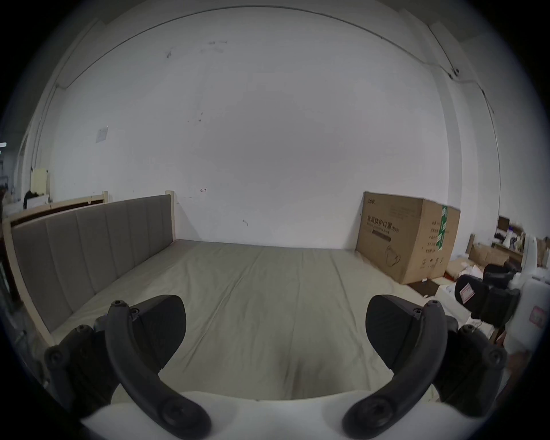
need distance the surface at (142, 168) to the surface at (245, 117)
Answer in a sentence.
A straight line from the surface at (142, 168) to the surface at (245, 117) would be 97.2 centimetres long.
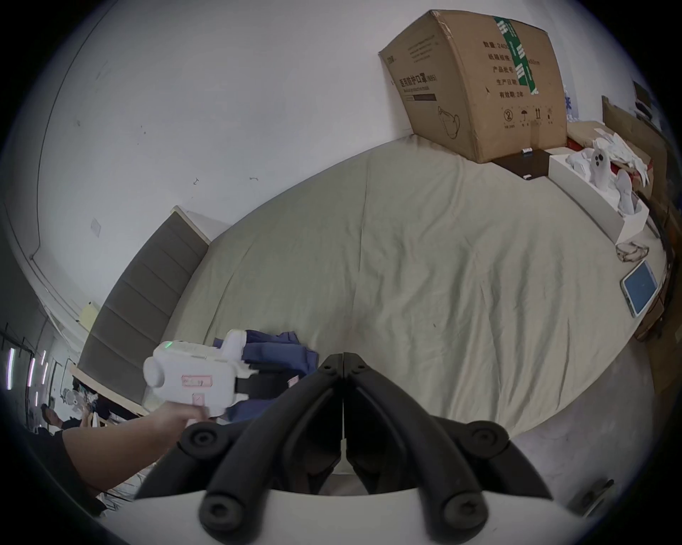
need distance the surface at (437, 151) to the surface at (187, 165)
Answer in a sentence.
A straight line from the surface at (437, 151) to the surface at (187, 165) would be 135.1 centimetres long.
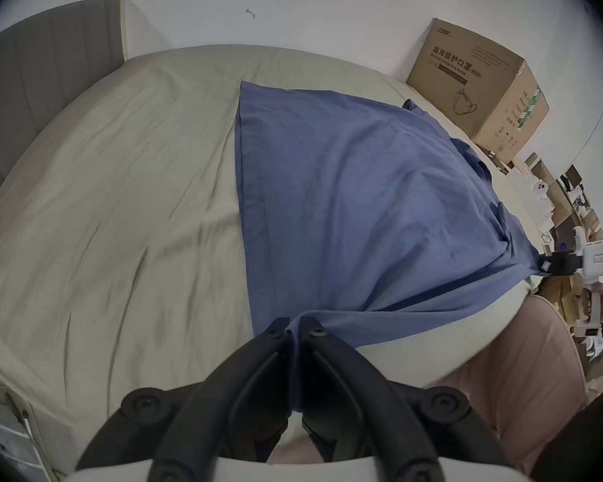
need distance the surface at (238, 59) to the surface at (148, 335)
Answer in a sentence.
A straight line from the surface at (238, 59) to the surface at (148, 335) would be 71.6 centimetres long.
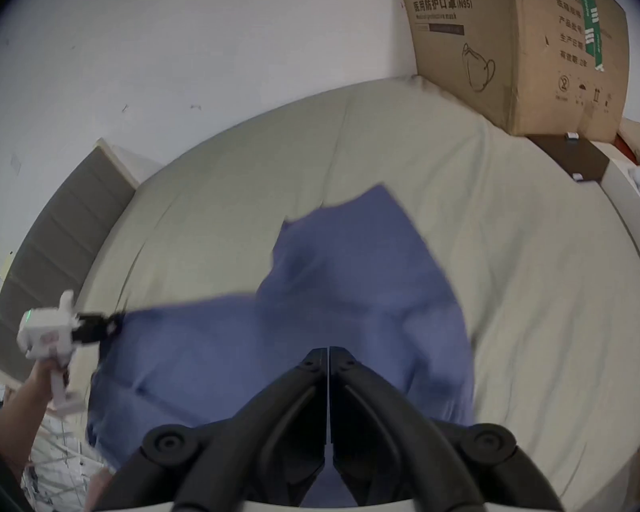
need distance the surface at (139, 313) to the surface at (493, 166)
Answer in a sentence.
A straight line from the surface at (139, 313) to the surface at (493, 166) would be 68.2 centimetres long.
